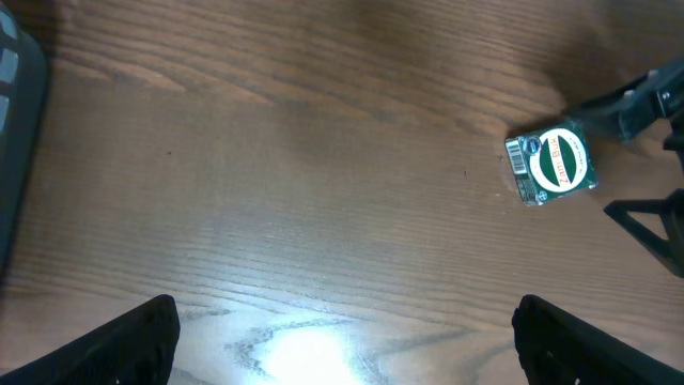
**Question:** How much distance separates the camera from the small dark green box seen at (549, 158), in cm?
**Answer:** 30.8 centimeters.

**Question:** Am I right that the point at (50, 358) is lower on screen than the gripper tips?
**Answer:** Yes.

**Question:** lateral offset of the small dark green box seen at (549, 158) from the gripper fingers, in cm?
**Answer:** 18.2 centimeters right.

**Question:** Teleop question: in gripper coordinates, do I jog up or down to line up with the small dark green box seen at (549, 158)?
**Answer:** Down.

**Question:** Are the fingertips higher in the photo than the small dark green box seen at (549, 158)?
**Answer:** No.

